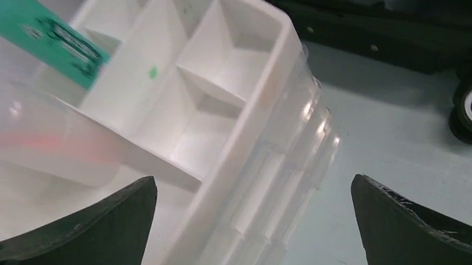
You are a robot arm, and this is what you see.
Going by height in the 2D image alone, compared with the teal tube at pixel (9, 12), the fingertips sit lower.
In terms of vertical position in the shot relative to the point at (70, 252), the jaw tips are further up.
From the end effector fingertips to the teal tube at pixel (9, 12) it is 17.7 cm.
